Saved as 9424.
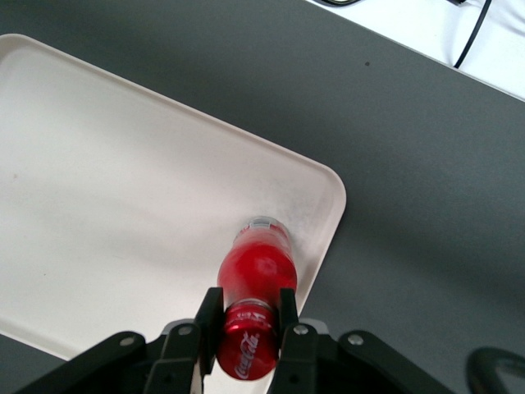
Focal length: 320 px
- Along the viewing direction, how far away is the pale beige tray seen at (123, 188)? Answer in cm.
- approximately 30.6 cm
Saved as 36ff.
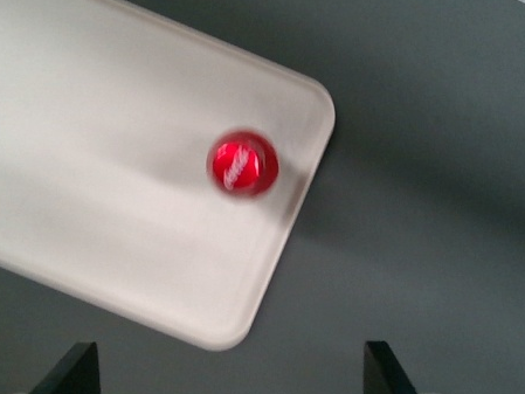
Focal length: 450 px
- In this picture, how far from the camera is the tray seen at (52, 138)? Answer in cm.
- approximately 41.8 cm
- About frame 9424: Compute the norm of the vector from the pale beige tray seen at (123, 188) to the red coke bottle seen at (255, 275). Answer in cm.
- approximately 20.3 cm
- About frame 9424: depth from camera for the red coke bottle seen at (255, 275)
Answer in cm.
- approximately 16.0 cm
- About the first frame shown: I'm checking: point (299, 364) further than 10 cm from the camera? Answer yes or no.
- no
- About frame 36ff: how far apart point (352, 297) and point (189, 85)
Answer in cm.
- approximately 25.6 cm
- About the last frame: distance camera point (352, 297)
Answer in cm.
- approximately 44.2 cm
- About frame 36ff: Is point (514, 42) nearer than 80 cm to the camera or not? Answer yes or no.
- yes
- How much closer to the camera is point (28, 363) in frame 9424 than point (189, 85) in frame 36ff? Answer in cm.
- 12.0 cm
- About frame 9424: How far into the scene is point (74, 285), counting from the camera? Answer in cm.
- approximately 30.2 cm
